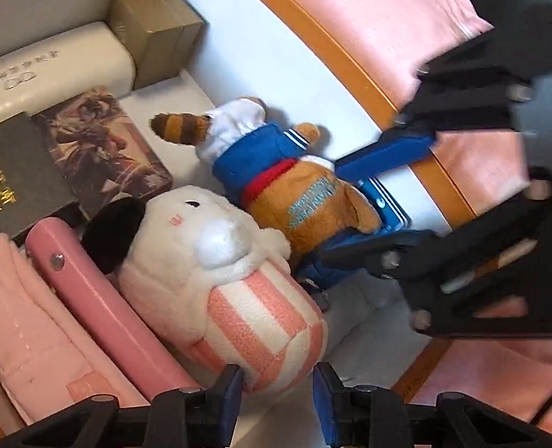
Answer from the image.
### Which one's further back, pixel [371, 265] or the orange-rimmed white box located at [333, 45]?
Probably the orange-rimmed white box located at [333, 45].

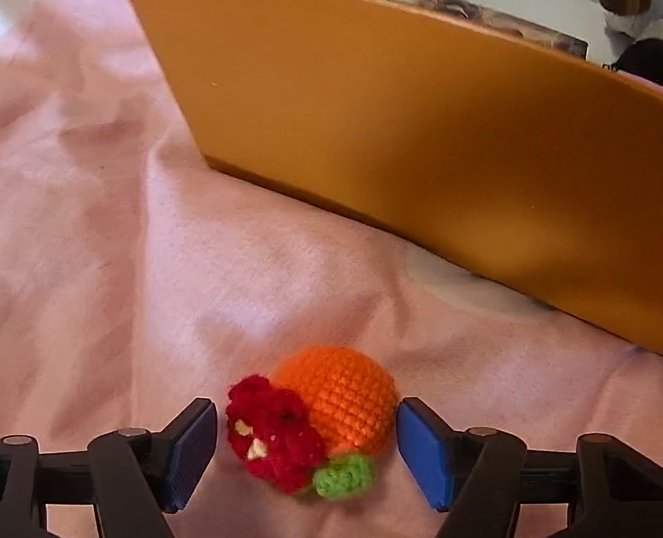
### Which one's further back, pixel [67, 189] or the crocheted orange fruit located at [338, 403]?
Probably pixel [67, 189].

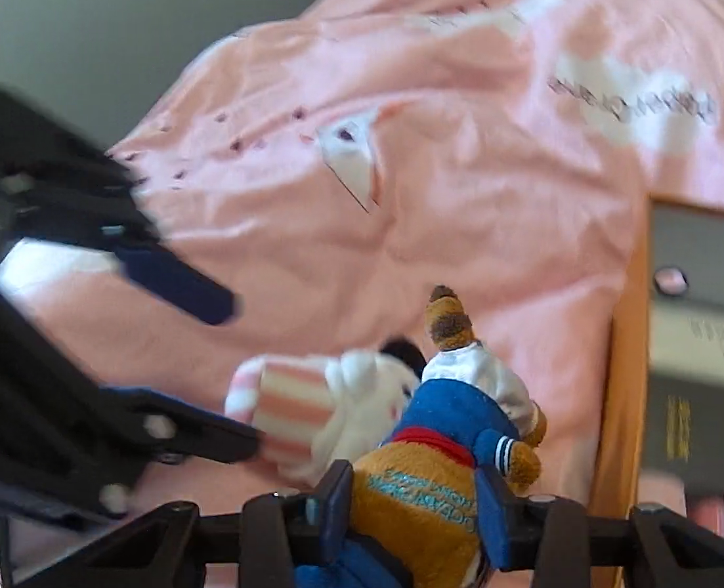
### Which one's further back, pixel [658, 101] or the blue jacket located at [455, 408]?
Probably pixel [658, 101].

